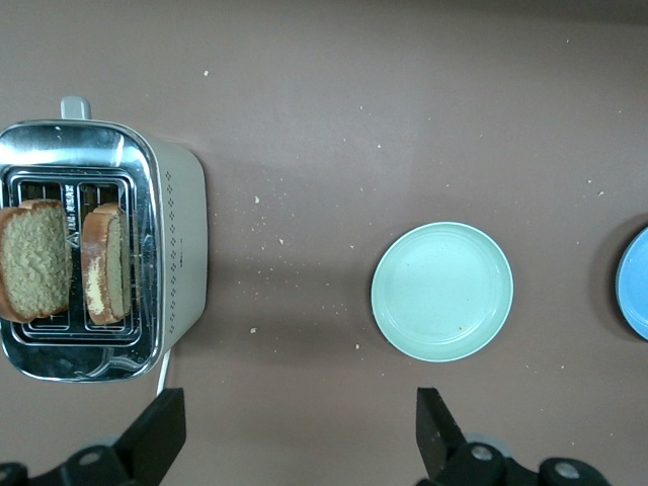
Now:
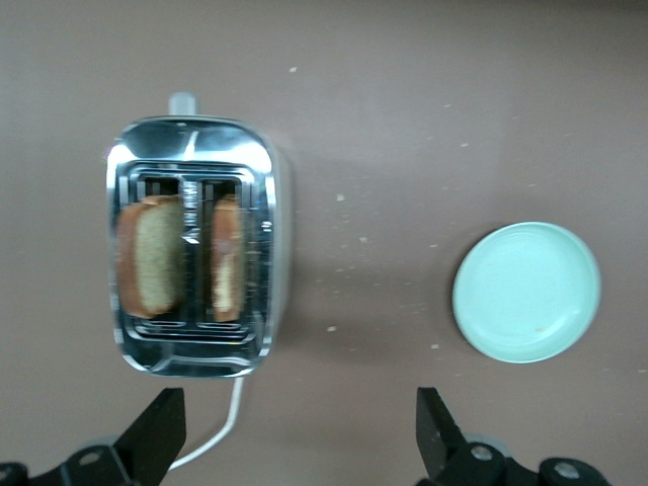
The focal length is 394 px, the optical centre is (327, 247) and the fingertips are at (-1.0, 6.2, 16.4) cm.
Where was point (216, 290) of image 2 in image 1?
[88, 293]
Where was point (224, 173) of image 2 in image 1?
[104, 177]
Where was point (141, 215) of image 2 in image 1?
[11, 219]
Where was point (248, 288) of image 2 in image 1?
[133, 290]
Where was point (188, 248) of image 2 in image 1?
[71, 252]
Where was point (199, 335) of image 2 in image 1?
[86, 338]
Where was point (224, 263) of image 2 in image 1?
[93, 266]
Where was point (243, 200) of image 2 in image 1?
[126, 204]
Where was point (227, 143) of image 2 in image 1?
[105, 147]
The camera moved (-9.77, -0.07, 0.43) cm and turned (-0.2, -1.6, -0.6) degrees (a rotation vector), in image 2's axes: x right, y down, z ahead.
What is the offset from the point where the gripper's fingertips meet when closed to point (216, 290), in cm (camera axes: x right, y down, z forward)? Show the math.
In image 1: (88, 293)
Lens distortion: small
With the camera's turn undone = (88, 293) rotated by (0.2, 1.6, 0.6) degrees = (102, 288)
Disparity in x = 102 - 216 = -114 px
Pixels from centre = 102 - 327 = -225 px
Depth = (focal length * move right - pixels from centre * move ahead) / disparity = (394 * (-9.77) - (-225) * 0.43) / (-114) = (-3849.38 - (-96.75)) / (-114) = -3752.63 / (-114) = 32.9 cm
Right of the camera = (x - centre x) * depth / focal length = (216 - 327) * 32.9 / 394 = -9.3 cm
Down from the camera = (y - centre y) * depth / focal length = (290 - 247) * 32.9 / 394 = 3.6 cm
From the fingertips = (right, down, depth) - fingertips = (-9.3, 3.6, 32.9) - (-1.0, 6.2, 16.4) = (-8.3, -2.6, 16.5) cm
Between the fingers? no
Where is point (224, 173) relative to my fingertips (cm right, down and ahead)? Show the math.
In image 1: (104, 177)
Lens distortion: small
With the camera's turn undone = (104, 177) rotated by (0.2, 1.6, 0.6) degrees = (119, 174)
Disparity in x = 119 - 224 = -105 px
Pixels from centre = 119 - 327 = -208 px
Depth = (focal length * move right - pixels from centre * move ahead) / disparity = (394 * (-9.77) - (-208) * 0.43) / (-105) = (-3849.38 - (-89.44)) / (-105) = -3759.94 / (-105) = 35.8 cm
Right of the camera = (x - centre x) * depth / focal length = (224 - 327) * 35.8 / 394 = -9.4 cm
Down from the camera = (y - centre y) * depth / focal length = (173 - 247) * 35.8 / 394 = -6.7 cm
From the fingertips = (right, down, depth) - fingertips = (-9.4, -6.7, 35.8) - (-1.0, 6.2, 16.4) = (-8.4, -12.9, 19.4) cm
Between the fingers? no
